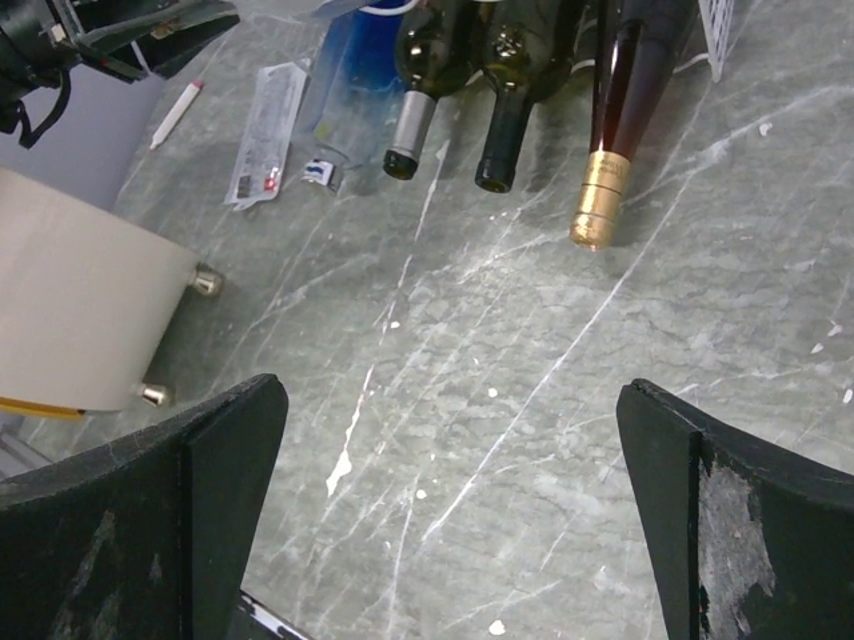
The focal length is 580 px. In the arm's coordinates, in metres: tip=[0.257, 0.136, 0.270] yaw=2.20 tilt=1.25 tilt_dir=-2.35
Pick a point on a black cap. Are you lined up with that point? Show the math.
Black cap: at (402, 166)
Spot straight below the gripper: (648, 468)
Offset right in the image: about -0.164 m
Offset up in the image: about 0.243 m
Image right, in the arm's axes = (cos(yaw), sin(yaw)) = (cos(2.20), sin(2.20)) = (-0.589, 0.808)
Image up, in the arm's axes = (-sin(yaw), cos(yaw)) = (-0.808, -0.589)
Move = offset right * image right + offset up * image up = -0.164 * (-0.589, 0.808) + 0.243 * (-0.808, -0.589) = (-0.100, -0.276) m
Target = tip + move = (0.257, 0.136) + (-0.100, -0.276) = (0.157, -0.140) m
Length of the move = sqrt((-0.100)^2 + (-0.276)^2) = 0.294 m
Lined up (within 0.02 m)? 0.294 >= 0.02, so no
